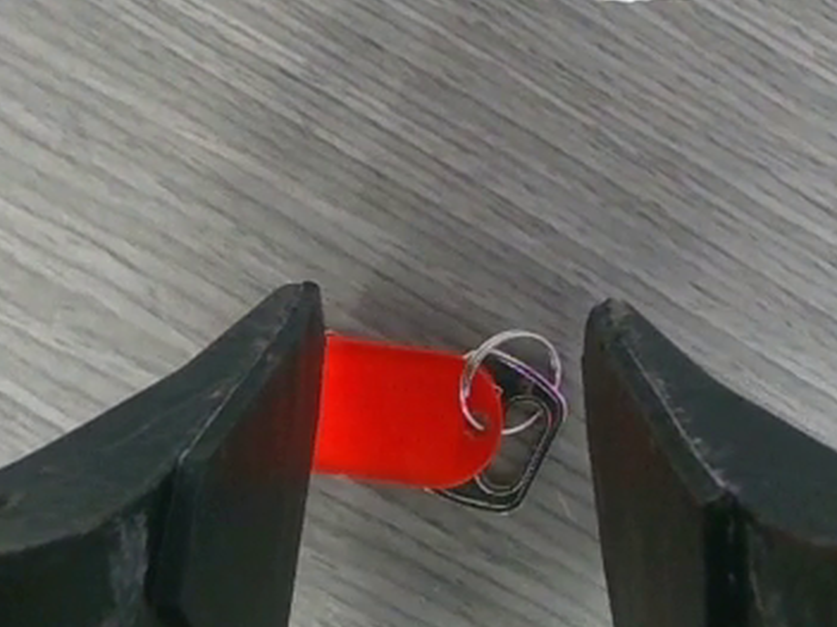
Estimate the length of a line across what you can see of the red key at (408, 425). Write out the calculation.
Real size ≈ 2.1 cm
Endpoints: (400, 483), (420, 348)
Size in pixels = √((420 - 400)² + (483 - 348)²) = 136 px
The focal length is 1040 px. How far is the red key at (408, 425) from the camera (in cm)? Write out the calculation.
Distance = focal length · real size / size in pixels = 1040 · 2.1 / 136 = 16.1 cm
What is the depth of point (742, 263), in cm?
17.0
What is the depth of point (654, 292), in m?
0.170
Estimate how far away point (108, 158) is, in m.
0.168
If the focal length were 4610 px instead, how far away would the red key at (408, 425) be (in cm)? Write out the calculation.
Distance = focal length · real size / size in pixels = 4610 · 2.1 / 136 = 71.2 cm
